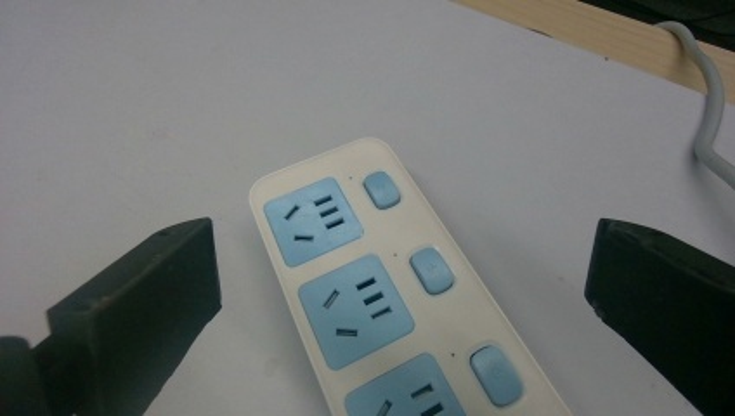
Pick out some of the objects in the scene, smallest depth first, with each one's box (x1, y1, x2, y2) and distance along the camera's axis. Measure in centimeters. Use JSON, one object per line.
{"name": "white blue power strip", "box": [250, 139, 570, 416], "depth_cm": 13.7}
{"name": "grey cable", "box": [655, 21, 735, 189], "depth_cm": 20.4}
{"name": "light wooden strip", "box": [454, 0, 735, 102], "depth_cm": 27.9}

